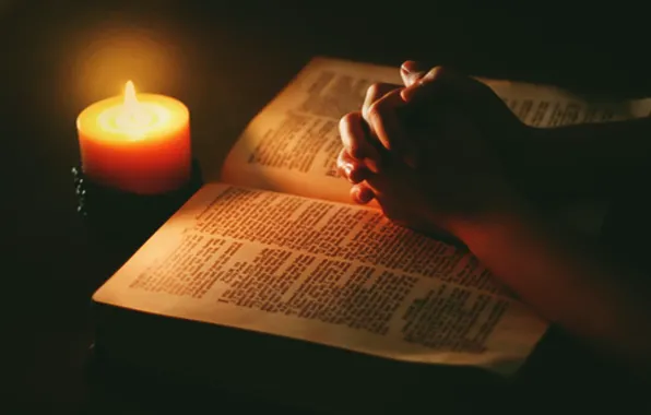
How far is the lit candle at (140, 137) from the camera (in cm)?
96.5
